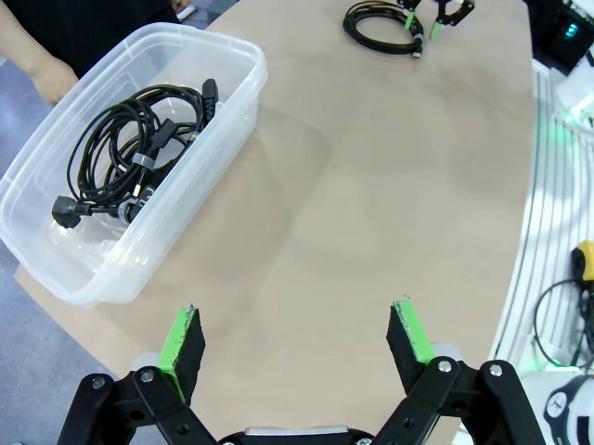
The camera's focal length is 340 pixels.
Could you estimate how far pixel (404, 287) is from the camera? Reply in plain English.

Pixel (404, 287) sits about 36.1 cm away.

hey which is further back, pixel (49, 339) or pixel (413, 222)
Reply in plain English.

Pixel (49, 339) is further away.

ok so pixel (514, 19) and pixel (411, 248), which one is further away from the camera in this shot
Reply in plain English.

Pixel (514, 19) is more distant.

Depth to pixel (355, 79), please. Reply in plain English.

About 47.1 cm.

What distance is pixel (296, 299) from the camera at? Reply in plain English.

I'd say 35.4 cm.

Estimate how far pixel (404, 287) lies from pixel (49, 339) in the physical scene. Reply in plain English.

~150.4 cm

